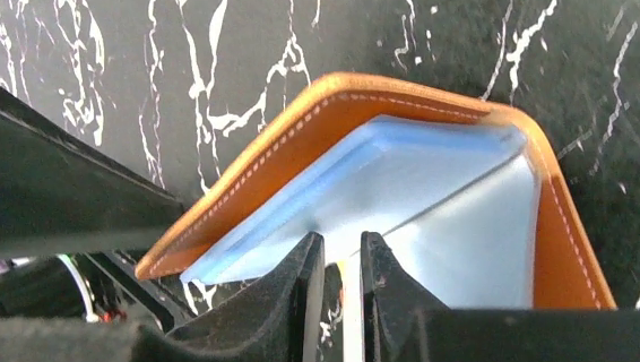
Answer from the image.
<question>is the spot at pixel (342, 213) closer than 80 mm to the camera
1: Yes
2: No</question>
<answer>2</answer>
<question>At what distance from the camera does the spot at pixel (461, 126) appear?
1: 72 mm
2: 43 mm
3: 120 mm
4: 26 mm</question>
<answer>3</answer>
<question>Give the depth of the spot at pixel (69, 275) relative to the camera.
1: 1388 mm
2: 361 mm
3: 708 mm</question>
<answer>2</answer>
<question>270 mm — is the spot at pixel (546, 69) closer than that to the camera?
1: No
2: Yes</question>
<answer>2</answer>
<question>Is the spot at pixel (77, 257) further away from the camera than the spot at pixel (579, 8)?
1: Yes
2: No</question>
<answer>1</answer>
<question>distance camera the spot at pixel (186, 239)
1: 98 mm
2: 270 mm
3: 138 mm
4: 193 mm</question>
<answer>3</answer>
